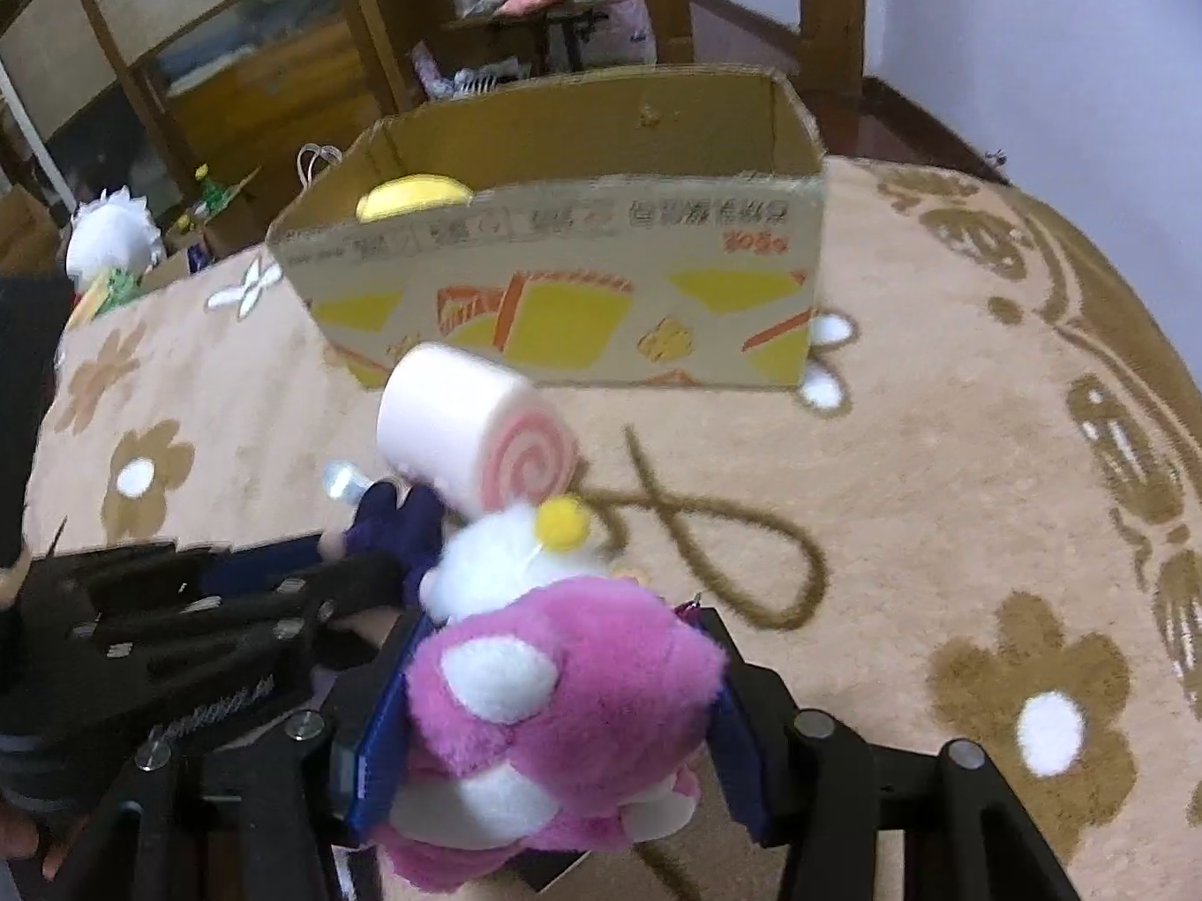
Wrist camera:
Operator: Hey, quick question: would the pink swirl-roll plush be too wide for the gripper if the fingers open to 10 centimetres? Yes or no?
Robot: no
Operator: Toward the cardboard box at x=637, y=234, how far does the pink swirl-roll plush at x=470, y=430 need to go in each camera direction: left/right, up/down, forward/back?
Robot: 5.7 centimetres right, 7.3 centimetres up, 1.0 centimetres forward
